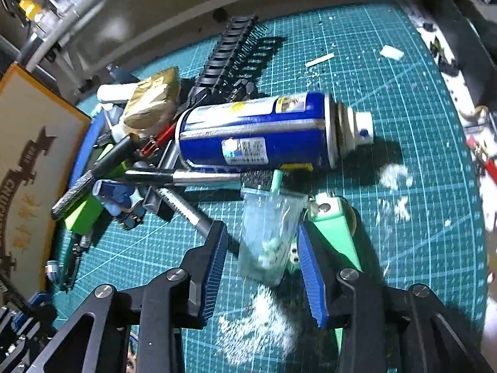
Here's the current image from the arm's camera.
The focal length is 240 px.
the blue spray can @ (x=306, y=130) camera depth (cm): 11.5
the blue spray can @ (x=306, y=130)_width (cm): 3.8
